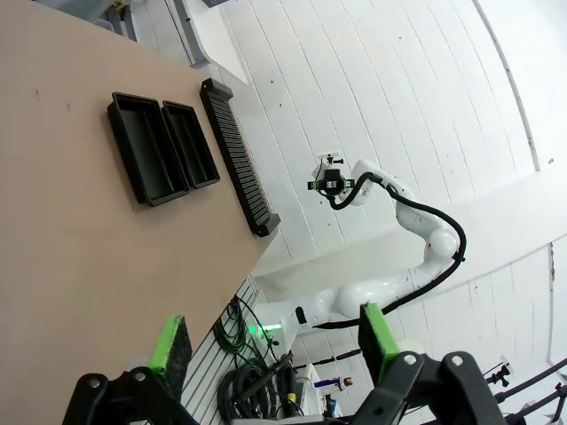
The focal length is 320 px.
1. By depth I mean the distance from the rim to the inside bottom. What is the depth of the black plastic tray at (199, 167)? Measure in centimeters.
2.6
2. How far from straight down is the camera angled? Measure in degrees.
78
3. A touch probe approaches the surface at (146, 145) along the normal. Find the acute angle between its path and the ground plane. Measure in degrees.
90
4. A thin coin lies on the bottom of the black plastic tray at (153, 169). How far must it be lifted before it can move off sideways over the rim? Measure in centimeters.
2.5
